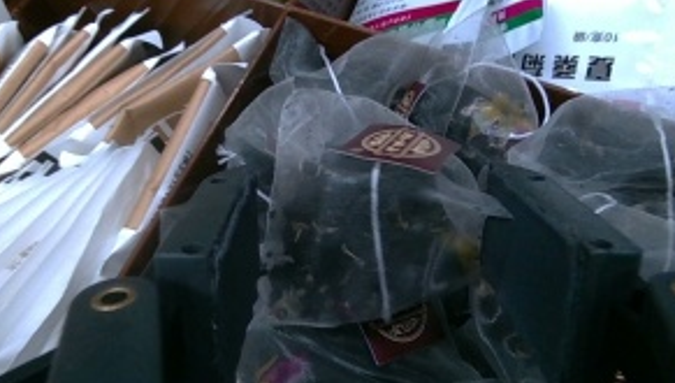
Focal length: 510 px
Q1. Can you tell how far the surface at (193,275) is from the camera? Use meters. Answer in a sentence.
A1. I'd say 0.067 m.

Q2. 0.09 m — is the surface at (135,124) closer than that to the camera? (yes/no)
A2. no

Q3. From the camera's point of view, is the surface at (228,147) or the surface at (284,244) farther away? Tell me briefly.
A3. The surface at (228,147), by depth.

